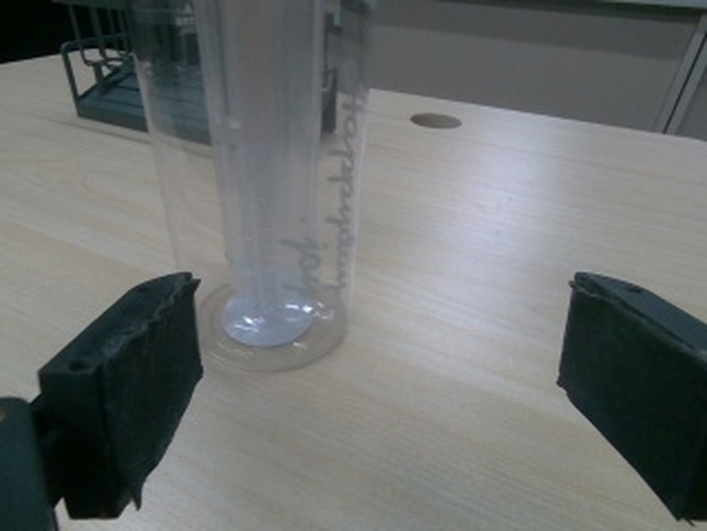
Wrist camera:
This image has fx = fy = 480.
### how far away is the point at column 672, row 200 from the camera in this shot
Its depth is about 0.351 meters.

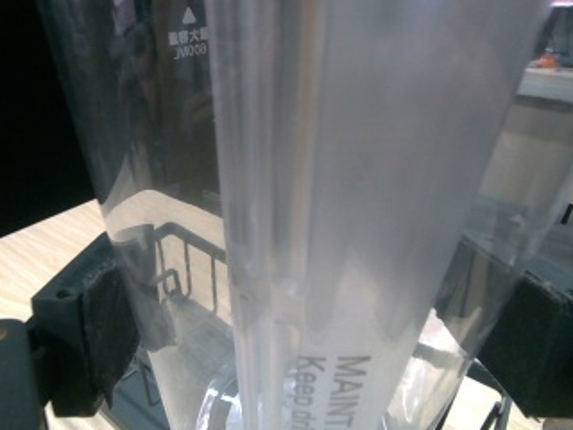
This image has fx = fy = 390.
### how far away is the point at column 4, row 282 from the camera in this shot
Its depth is about 0.363 meters.

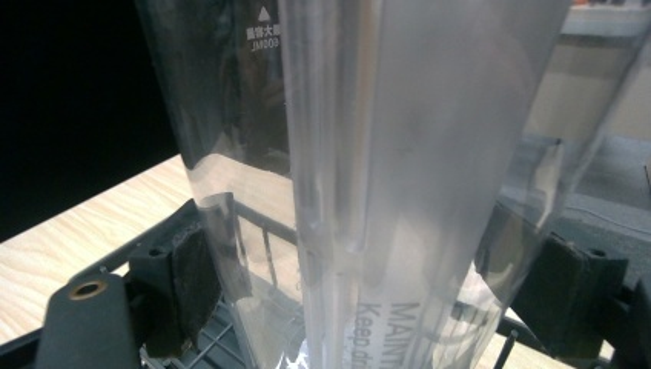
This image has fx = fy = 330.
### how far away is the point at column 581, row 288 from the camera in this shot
Its depth is about 0.066 meters.

